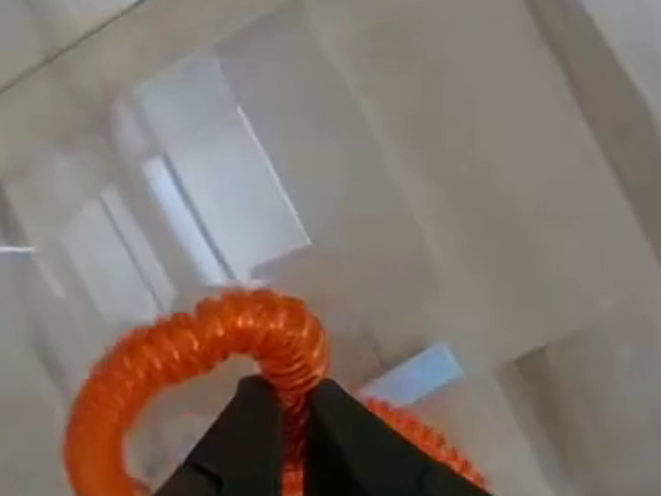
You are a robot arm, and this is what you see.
Q: Based on this photo, what's the distance between the surface at (419, 50) and the surface at (633, 348), in centimetres?
A: 9 cm
Q: Based on this photo, what's the distance between the surface at (466, 93) and the surface at (336, 124), in centimetres?
A: 3 cm
Q: Based on this photo, what's the distance between the surface at (587, 5) and the surface at (365, 237), in centimetres?
A: 7 cm
Q: depth from camera for the surface at (633, 348)
I need it in centimetres.
A: 17 cm
